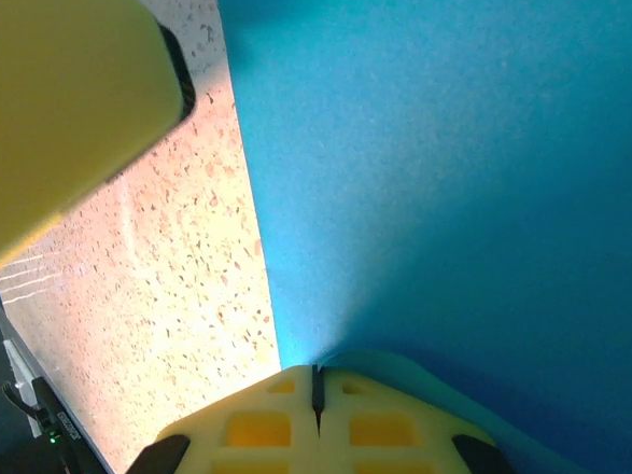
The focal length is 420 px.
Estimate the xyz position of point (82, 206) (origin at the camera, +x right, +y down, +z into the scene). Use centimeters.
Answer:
(-11.4, -1.5, 20.3)

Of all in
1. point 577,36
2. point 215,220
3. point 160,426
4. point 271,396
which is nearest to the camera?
point 577,36

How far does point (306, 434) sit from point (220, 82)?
82 mm

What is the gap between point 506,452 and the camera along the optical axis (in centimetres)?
7.0

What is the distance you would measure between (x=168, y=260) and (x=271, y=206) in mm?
68

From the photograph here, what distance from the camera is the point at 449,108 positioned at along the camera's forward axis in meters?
0.064

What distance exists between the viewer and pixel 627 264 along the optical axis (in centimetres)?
5.3

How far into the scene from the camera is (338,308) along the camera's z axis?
9.3 centimetres

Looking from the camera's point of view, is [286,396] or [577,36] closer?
[577,36]

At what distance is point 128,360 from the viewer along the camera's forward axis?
0.218 m

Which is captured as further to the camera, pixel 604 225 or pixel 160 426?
pixel 160 426

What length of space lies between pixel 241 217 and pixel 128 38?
0.070 metres

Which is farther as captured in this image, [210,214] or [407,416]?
[210,214]

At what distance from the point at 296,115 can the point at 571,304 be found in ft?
0.195

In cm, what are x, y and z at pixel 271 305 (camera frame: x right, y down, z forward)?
(-1.2, 1.8, 11.3)

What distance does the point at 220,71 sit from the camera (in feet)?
0.334

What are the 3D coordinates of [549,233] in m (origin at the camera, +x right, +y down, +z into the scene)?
(0.032, -0.001, 0.058)

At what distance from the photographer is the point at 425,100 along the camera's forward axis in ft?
0.218

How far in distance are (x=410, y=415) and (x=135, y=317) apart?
6.22 inches

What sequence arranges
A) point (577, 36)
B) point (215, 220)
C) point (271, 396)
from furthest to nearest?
point (215, 220), point (271, 396), point (577, 36)

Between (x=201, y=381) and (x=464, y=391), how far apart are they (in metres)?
0.112

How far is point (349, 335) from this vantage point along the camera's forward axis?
0.093 meters

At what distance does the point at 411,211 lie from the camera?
0.241ft
